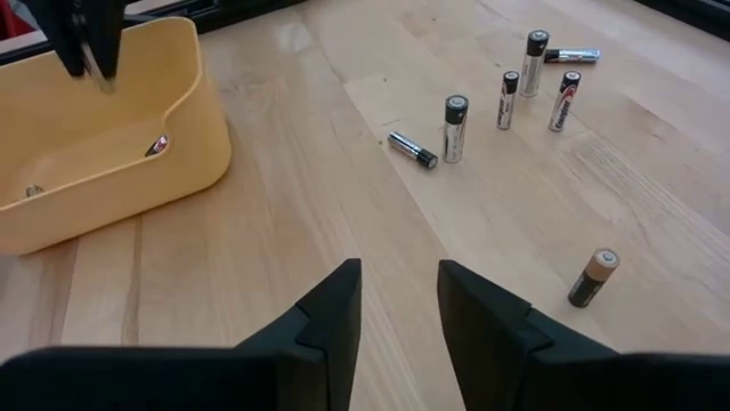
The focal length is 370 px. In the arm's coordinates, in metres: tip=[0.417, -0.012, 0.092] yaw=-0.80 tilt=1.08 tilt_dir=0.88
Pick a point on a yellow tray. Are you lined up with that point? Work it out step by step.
Yellow tray: pixel (80, 133)
Where the gripper would land if it went straight down: (426, 368)
Gap right in the image ≈ -0.285 m
Gap up in the image ≈ 0.204 m
Image right, in the arm's axes = (cos(yaw), sin(yaw)) = (cos(-0.80), sin(-0.80)) = (0.697, -0.717)
Image up, in the arm's axes = (-sin(yaw), cos(yaw)) = (0.717, 0.697)
Move = gap right × image right + gap up × image up = -0.285 × (0.697, -0.717) + 0.204 × (0.717, 0.697) = (-0.052, 0.347) m
New position = tip + move = (0.417, -0.012) + (-0.052, 0.347) = (0.365, 0.335) m
Distance to move = √((-0.052)² + 0.347²) = 0.351 m
Lined up (within 0.02 m)? 0.351 ≥ 0.02, so no
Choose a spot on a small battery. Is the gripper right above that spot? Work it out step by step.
Small battery: pixel (605, 262)
Where the gripper would land if it went straight down: (426, 368)
Gap right in the image ≈ 0.083 m
Gap up in the image ≈ 0.028 m
Image right, in the arm's axes = (cos(yaw), sin(yaw)) = (cos(-0.80), sin(-0.80)) = (0.697, -0.717)
Image up, in the arm's axes = (-sin(yaw), cos(yaw)) = (0.717, 0.697)
Move = gap right × image right + gap up × image up = 0.083 × (0.697, -0.717) + 0.028 × (0.717, 0.697) = (0.078, -0.040) m
New position = tip + move = (0.417, -0.012) + (0.078, -0.040) = (0.495, -0.052) m
Distance to move = √(0.078² + (-0.040)²) = 0.088 m
Lined up (within 0.02 m)? 0.088 ≥ 0.02, so no
